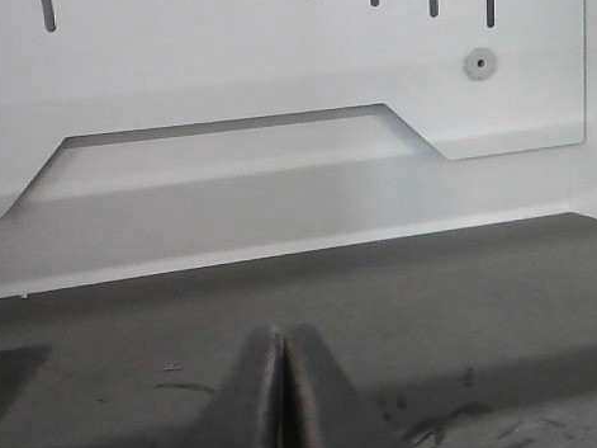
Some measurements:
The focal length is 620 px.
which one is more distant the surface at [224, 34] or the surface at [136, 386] surface at [224, 34]
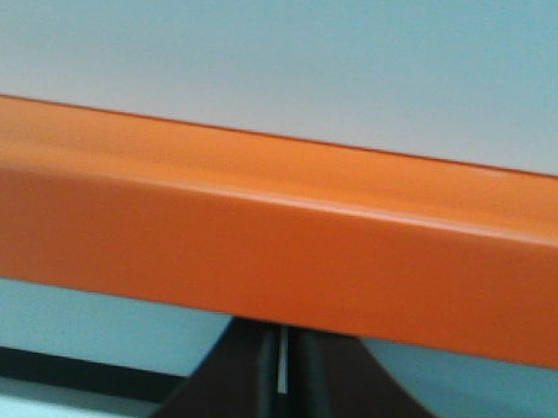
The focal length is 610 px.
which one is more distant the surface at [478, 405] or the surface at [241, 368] surface at [478, 405]
